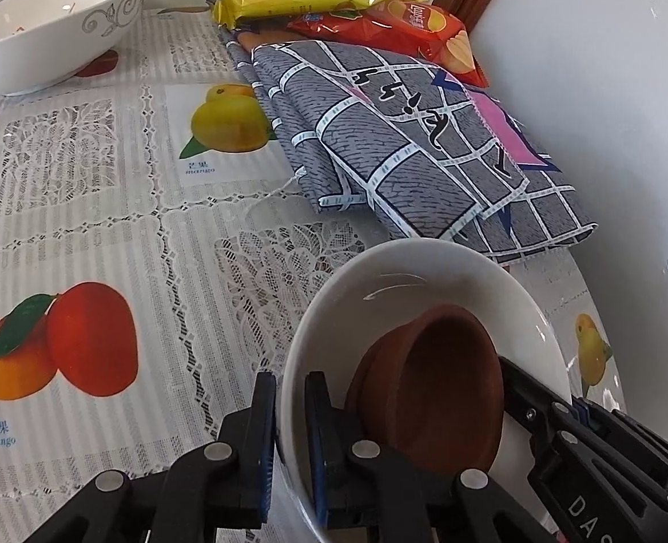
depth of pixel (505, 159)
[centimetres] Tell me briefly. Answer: 25.7 centimeters, roughly.
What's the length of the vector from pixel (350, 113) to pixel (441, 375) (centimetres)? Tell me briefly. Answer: 13.1 centimeters
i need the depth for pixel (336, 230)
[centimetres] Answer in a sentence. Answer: It's roughly 19.3 centimeters from the lens.
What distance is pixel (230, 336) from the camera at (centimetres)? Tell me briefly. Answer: Somewhere near 14.7 centimeters.
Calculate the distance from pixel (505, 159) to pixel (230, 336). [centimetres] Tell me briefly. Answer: About 25.0 centimeters, straight-line.
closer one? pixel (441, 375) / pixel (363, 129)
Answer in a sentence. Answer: That would be pixel (441, 375).
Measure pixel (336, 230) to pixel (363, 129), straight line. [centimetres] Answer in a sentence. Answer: I get 5.7 centimeters.
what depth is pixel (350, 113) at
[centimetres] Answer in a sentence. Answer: The camera is 16.9 centimeters from pixel (350, 113).
